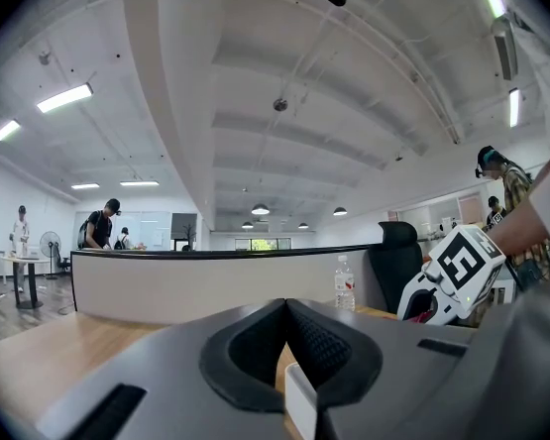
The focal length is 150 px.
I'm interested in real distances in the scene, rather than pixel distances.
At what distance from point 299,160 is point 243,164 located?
1.584 meters

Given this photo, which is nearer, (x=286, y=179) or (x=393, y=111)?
(x=393, y=111)

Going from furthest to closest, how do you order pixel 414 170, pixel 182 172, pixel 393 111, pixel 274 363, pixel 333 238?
1. pixel 333 238
2. pixel 414 170
3. pixel 393 111
4. pixel 182 172
5. pixel 274 363

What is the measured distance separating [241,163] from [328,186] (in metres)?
3.312

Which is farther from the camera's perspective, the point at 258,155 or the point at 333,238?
the point at 333,238

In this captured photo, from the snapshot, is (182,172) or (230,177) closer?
(182,172)

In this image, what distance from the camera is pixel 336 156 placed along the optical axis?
3.871 metres

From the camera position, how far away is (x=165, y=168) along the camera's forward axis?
3.420 metres

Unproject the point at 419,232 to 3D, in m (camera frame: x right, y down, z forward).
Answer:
(5.107, 0.380, 3.964)

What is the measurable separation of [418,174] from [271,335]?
220.90 inches

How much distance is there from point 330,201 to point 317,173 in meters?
1.926

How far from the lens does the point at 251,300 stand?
52.0cm

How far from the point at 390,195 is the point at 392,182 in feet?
1.455

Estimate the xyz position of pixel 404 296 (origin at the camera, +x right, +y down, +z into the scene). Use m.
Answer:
(0.221, 0.130, 0.185)

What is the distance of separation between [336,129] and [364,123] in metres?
0.635

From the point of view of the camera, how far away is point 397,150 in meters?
3.321

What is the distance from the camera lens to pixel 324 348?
6.0 centimetres

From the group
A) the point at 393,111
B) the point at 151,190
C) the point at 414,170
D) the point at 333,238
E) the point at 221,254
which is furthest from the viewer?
the point at 333,238

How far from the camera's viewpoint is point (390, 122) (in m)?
2.491

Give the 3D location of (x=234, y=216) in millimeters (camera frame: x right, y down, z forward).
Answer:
(-1621, -143, 5878)

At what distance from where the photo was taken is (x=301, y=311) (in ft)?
0.278

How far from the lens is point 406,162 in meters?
3.620

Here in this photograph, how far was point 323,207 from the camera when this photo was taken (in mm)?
6175
